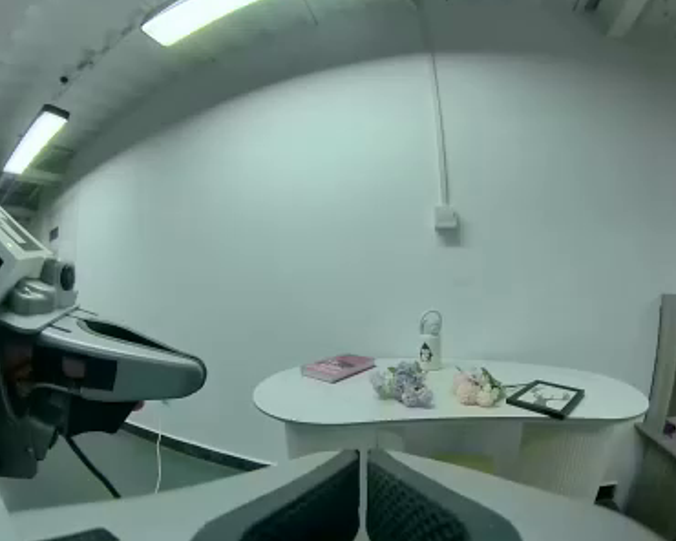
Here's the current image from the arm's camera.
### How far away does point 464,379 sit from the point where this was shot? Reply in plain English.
Approximately 24.1 in.

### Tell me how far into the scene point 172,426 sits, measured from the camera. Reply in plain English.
Looks like 60.6 in.

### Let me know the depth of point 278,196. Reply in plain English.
51.6 in or so.

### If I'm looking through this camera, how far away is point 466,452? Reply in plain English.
It's roughly 37.5 in from the lens.

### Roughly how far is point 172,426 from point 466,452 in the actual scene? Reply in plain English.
roughly 71.5 in

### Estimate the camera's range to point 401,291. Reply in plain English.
The depth is 42.9 in.

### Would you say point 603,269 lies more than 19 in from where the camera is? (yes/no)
Yes

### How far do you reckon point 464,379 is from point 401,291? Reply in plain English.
Just about 20.4 in.

